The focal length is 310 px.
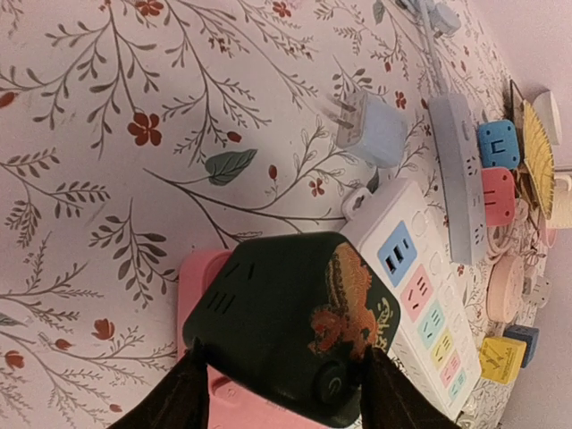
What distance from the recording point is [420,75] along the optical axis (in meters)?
0.26

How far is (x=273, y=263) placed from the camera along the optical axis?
103 mm

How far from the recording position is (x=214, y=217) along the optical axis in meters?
0.16

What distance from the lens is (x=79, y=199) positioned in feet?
0.41

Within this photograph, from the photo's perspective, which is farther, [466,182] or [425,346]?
[466,182]

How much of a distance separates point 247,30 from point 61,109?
0.12 m

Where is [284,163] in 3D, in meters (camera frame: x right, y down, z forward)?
(0.001, -0.028, 0.182)

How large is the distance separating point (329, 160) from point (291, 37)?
0.292ft

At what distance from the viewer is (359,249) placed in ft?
0.57

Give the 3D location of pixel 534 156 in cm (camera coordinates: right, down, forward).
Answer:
(48.3, -10.3, 44.2)

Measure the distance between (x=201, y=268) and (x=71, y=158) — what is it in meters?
0.08

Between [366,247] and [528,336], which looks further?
[528,336]

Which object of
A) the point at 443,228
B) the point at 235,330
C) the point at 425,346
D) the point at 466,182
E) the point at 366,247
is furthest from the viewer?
the point at 443,228

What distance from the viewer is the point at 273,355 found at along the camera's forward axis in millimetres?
79

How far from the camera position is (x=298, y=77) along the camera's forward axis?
18.7cm

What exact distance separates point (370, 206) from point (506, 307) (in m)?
0.31

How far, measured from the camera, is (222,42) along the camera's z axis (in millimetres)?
161
